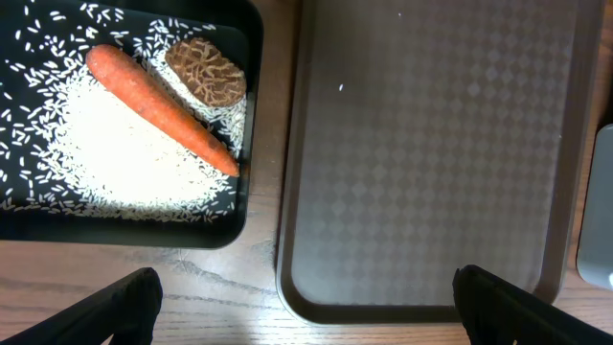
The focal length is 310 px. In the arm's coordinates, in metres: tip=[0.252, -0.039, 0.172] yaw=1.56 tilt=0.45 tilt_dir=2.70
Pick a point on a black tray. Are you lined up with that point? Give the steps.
Black tray: at (29, 220)
Spot straight below the gripper: (265, 201)
Gap right in the picture ≈ -0.181 m
Gap up in the picture ≈ -0.013 m
Picture right, in the arm's axes = (cos(yaw), sin(yaw)) = (cos(1.56), sin(1.56)) = (0.011, 1.000)
Picture up, in the arm's axes = (-sin(yaw), cos(yaw)) = (-1.000, 0.011)
Move = gap right × picture right + gap up × picture up = -0.181 × (0.011, 1.000) + (-0.013) × (-1.000, 0.011) = (0.011, -0.181) m
New position = tip + move = (0.252, -0.039) + (0.011, -0.181) = (0.263, -0.220) m
Distance to move = √(0.011² + (-0.181)²) = 0.181 m
Lined up (within 0.02 m)? 0.181 ≥ 0.02, so no
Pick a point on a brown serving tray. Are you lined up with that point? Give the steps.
Brown serving tray: at (431, 144)
Spot straight below the gripper: (265, 201)
Gap right in the picture ≈ 0.157 m
Gap up in the picture ≈ 0.053 m
Picture right, in the arm's axes = (cos(yaw), sin(yaw)) = (cos(1.56), sin(1.56)) = (0.011, 1.000)
Picture up, in the arm's axes = (-sin(yaw), cos(yaw)) = (-1.000, 0.011)
Move = gap right × picture right + gap up × picture up = 0.157 × (0.011, 1.000) + 0.053 × (-1.000, 0.011) = (-0.051, 0.158) m
New position = tip + move = (0.252, -0.039) + (-0.051, 0.158) = (0.201, 0.119) m
Distance to move = √((-0.051)² + 0.158²) = 0.166 m
Lined up (within 0.02 m)? 0.166 ≥ 0.02, so no
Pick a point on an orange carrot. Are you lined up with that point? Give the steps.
Orange carrot: at (158, 110)
Spot straight below the gripper: (265, 201)
Gap right in the picture ≈ -0.081 m
Gap up in the picture ≈ 0.072 m
Picture right, in the arm's axes = (cos(yaw), sin(yaw)) = (cos(1.56), sin(1.56)) = (0.011, 1.000)
Picture up, in the arm's axes = (-sin(yaw), cos(yaw)) = (-1.000, 0.011)
Move = gap right × picture right + gap up × picture up = -0.081 × (0.011, 1.000) + 0.072 × (-1.000, 0.011) = (-0.073, -0.080) m
New position = tip + move = (0.252, -0.039) + (-0.073, -0.080) = (0.179, -0.119) m
Distance to move = √((-0.073)² + (-0.080)²) = 0.108 m
Lined up (within 0.02 m)? 0.108 ≥ 0.02, so no
